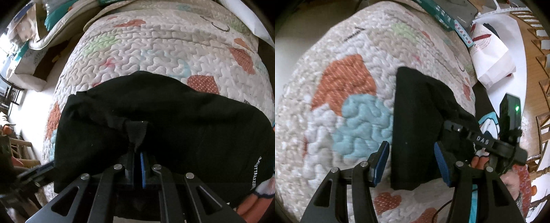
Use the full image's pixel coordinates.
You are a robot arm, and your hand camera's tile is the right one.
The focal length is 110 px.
nearest pick (the quilted bedspread at pixel (352, 68), the white paper bag at pixel (491, 56)): The quilted bedspread.
more distant: the spot at (494, 107) or the spot at (337, 95): The spot at (494, 107).
the spot at (358, 79) distance from lens: 121 millimetres.
3D dist the spot at (444, 199) to the white paper bag at pixel (491, 56): 739 millimetres.
the spot at (427, 183) depth beyond the spot at (357, 92): 50 millimetres.
the spot at (409, 51) camera depth: 217 millimetres.
viewer distance to the spot at (444, 199): 198 millimetres.
